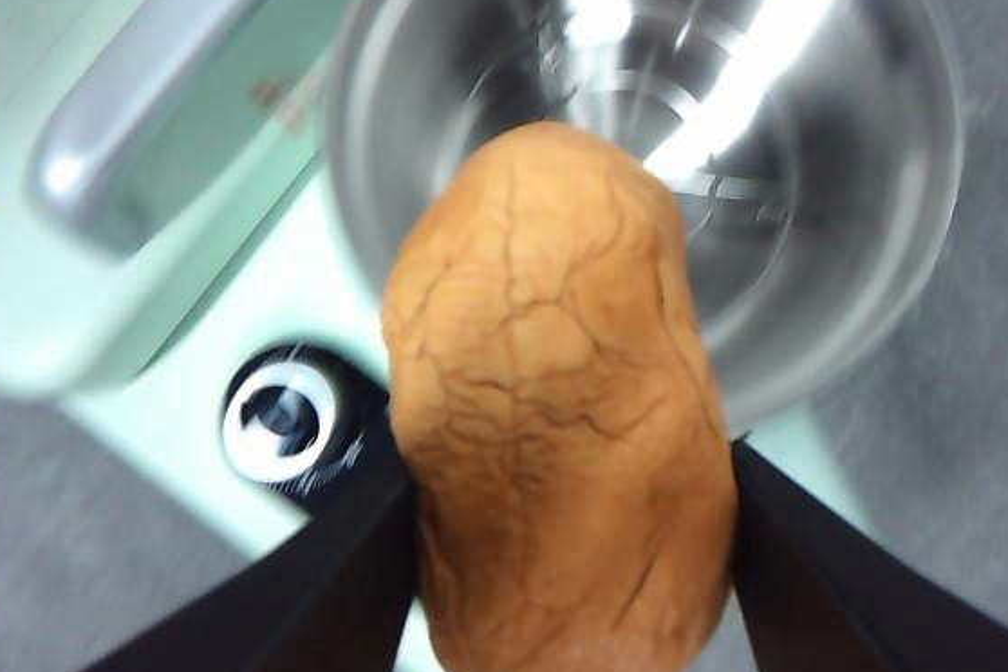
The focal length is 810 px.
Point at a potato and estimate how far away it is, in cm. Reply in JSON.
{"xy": [559, 421], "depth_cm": 10.2}
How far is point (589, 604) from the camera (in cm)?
9.9
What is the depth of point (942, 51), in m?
0.198
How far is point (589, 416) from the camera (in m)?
0.102
